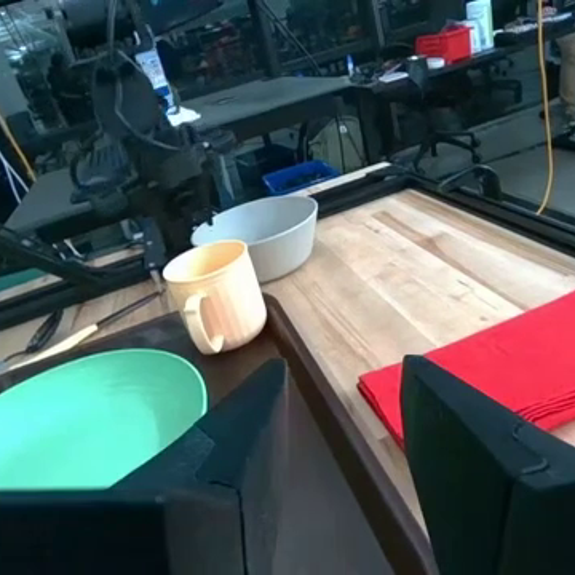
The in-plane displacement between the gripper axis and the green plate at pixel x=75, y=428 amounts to 8.1 in left and 8.8 in down.
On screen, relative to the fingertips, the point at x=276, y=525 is lower.
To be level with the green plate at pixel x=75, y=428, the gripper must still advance 11.5 in.
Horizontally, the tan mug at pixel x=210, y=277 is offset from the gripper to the left.
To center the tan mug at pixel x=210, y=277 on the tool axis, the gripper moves 3.4 in left and 3.9 in down.
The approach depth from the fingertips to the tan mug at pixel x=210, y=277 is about 13.7 in.
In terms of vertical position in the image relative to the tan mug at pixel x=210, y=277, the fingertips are further down.
